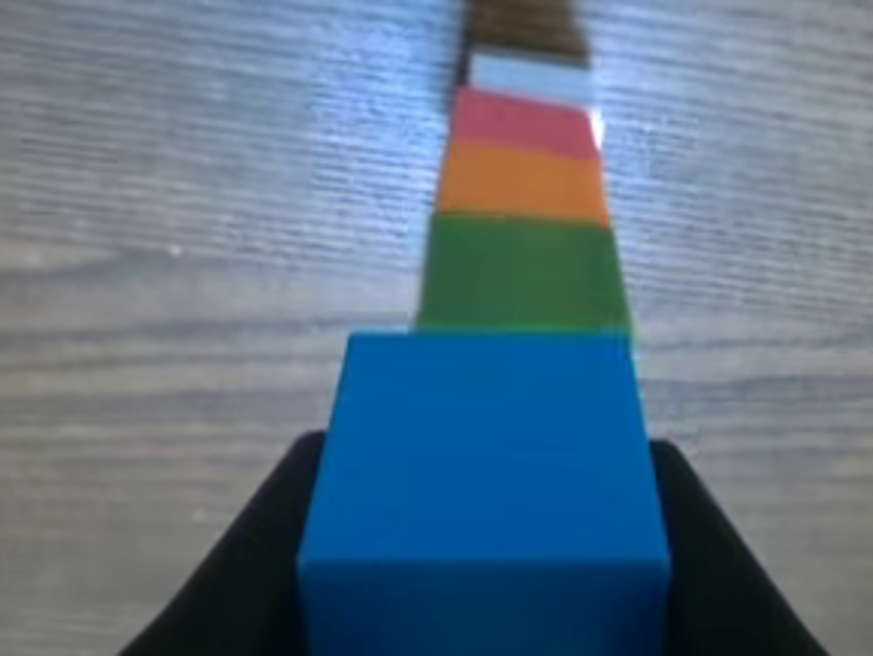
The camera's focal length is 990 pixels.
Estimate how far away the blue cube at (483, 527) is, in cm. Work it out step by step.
Physical size ≈ 2.7 cm
Edge pixels: (306, 527), (663, 527)
Apparent size = 663 - 306 = 357 px
Distance = focal length * physical size / apparent size = 990 * 2.7 / 357 = 7.5 cm
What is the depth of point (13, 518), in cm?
26.6
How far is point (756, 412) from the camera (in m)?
0.25
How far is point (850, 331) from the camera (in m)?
0.24
